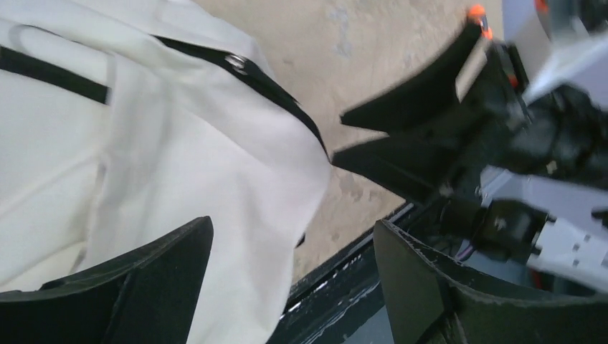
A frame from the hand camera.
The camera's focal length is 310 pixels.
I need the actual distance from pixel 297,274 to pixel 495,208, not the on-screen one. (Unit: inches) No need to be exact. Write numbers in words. twelve inches
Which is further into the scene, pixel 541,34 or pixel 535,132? pixel 535,132
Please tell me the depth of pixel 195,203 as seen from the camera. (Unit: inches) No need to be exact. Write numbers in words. ten inches
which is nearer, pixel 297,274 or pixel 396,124 pixel 396,124
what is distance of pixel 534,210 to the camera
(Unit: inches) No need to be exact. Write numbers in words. sixteen inches
